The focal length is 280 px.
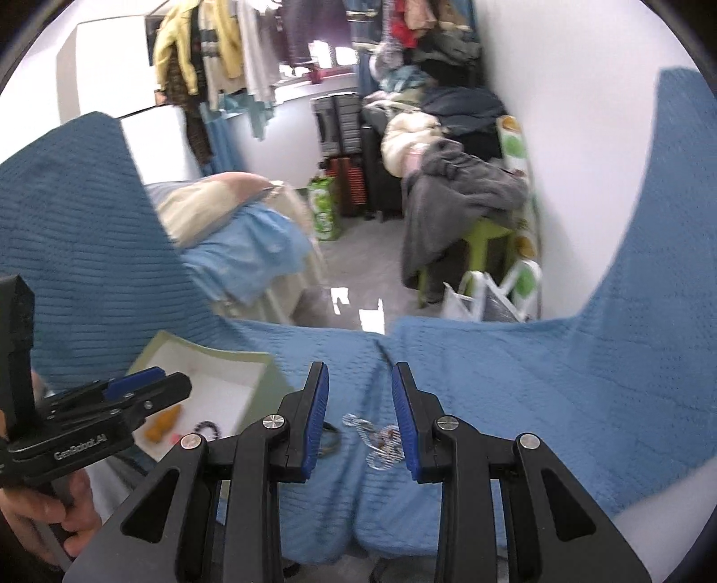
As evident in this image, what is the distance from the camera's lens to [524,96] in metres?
0.637

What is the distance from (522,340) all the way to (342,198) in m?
1.524

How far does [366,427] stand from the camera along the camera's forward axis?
1.068ft

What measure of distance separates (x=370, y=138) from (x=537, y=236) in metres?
1.056

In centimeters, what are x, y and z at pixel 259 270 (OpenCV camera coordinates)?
(-25.6, -7.6, 69.2)

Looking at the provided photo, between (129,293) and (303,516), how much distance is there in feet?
1.349

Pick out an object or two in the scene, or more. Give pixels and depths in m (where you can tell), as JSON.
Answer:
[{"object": "box", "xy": [211, 377], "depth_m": 0.417}, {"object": "chains", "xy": [379, 442]}, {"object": "bed", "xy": [251, 233], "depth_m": 0.672}]

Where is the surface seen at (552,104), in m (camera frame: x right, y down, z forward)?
(0.558, -0.553, 0.474)

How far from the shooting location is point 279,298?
2.813 feet

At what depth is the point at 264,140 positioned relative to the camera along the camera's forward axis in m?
1.991

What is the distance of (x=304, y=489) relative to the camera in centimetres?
27.0

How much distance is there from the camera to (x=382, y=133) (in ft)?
4.281

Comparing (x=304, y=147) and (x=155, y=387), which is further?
(x=304, y=147)

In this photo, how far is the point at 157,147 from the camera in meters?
1.597

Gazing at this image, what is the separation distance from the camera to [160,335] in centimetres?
36.6

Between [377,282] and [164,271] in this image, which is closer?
[164,271]

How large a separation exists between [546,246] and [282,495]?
91.8 centimetres

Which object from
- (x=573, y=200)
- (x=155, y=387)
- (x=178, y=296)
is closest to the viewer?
(x=155, y=387)
